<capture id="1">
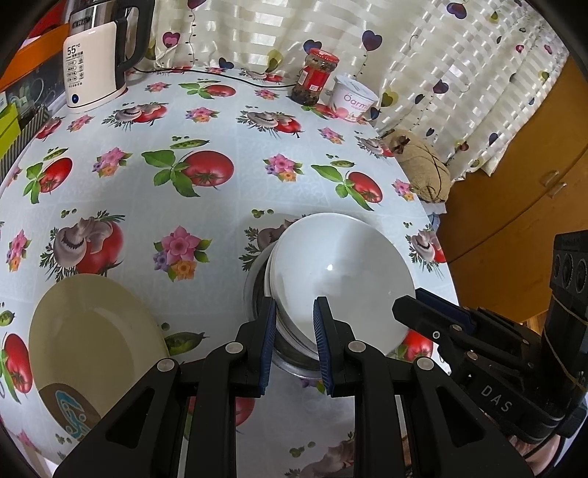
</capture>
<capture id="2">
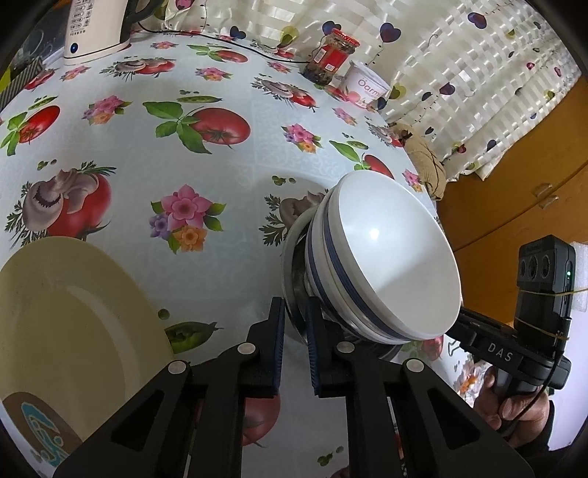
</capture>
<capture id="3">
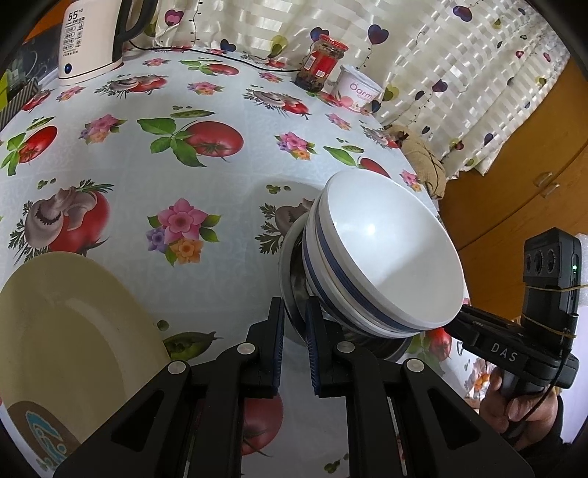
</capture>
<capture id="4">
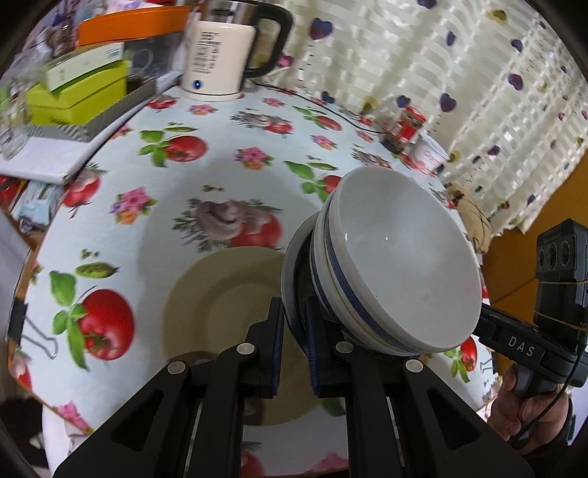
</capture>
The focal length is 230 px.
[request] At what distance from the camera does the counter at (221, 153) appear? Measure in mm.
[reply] 295
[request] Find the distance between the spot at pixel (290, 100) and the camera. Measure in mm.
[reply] 492
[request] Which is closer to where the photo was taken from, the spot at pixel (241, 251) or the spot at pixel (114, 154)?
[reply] spot at pixel (241, 251)
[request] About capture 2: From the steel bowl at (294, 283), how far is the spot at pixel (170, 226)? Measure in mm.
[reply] 97
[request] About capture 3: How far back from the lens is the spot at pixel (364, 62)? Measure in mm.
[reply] 452
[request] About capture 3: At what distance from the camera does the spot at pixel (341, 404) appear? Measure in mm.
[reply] 142
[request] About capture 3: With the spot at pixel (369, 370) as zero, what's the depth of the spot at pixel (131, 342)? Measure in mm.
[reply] 27
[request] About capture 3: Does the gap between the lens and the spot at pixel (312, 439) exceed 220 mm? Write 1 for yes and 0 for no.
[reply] 0
